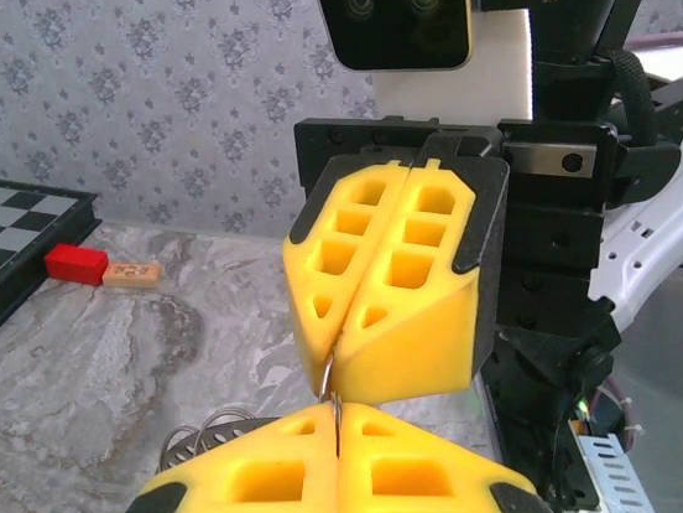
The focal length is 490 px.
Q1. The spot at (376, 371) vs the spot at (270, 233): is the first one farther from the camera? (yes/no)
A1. no

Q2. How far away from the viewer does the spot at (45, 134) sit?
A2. 26.5 inches or so.

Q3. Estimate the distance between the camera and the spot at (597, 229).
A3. That's 5.8 inches.

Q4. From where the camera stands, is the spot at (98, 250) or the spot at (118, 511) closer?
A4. The spot at (118, 511) is closer to the camera.

